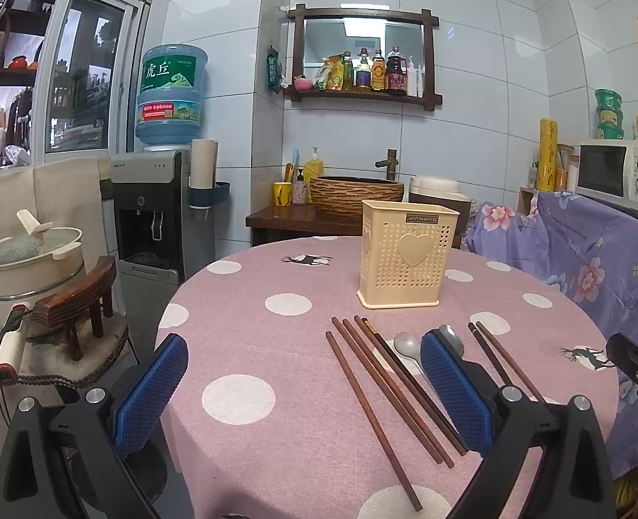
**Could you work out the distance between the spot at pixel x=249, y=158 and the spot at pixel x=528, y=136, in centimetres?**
Roughly 144.1cm

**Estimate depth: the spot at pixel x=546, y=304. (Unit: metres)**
Roughly 0.451m

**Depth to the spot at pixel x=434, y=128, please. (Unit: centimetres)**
Roughly 126.2cm

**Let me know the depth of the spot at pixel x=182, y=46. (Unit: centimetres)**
Roughly 73.9cm

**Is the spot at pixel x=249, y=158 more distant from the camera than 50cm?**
Yes

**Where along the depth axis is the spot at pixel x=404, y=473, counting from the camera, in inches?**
Roughly 7.0in

